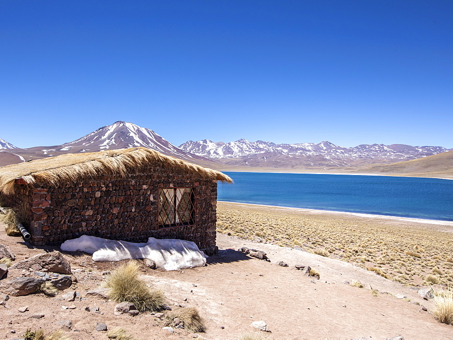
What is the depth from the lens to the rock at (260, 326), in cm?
560.5
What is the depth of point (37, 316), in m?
4.160
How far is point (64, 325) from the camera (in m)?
4.055
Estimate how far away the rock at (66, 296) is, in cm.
506.2
